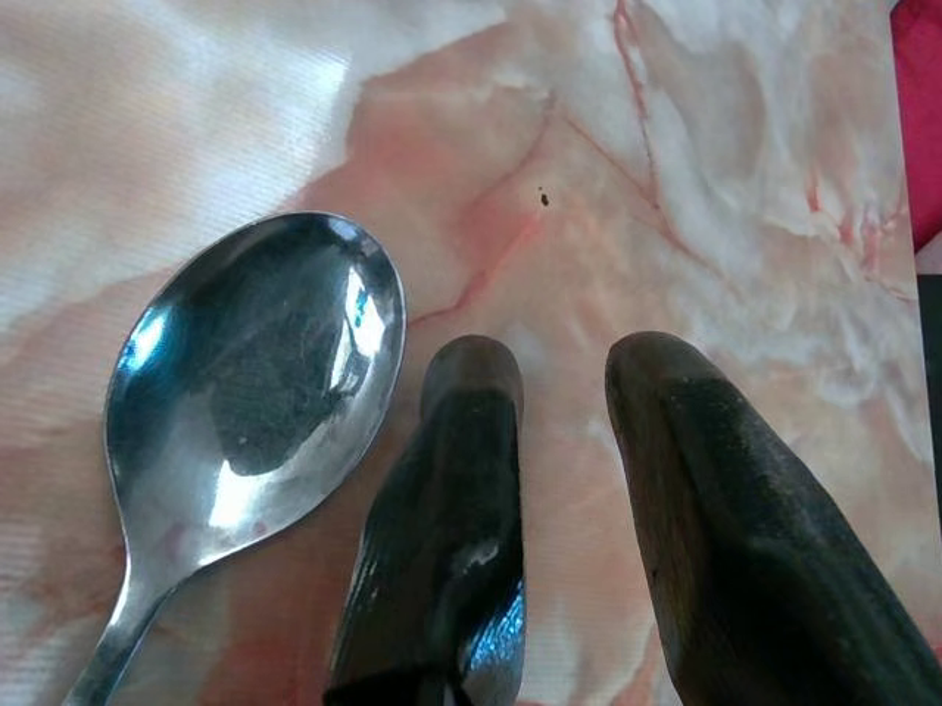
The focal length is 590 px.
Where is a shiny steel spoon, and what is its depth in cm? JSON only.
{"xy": [249, 383], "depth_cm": 9.7}
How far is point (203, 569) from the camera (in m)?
0.089
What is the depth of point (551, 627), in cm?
12.5
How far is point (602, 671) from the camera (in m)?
0.129
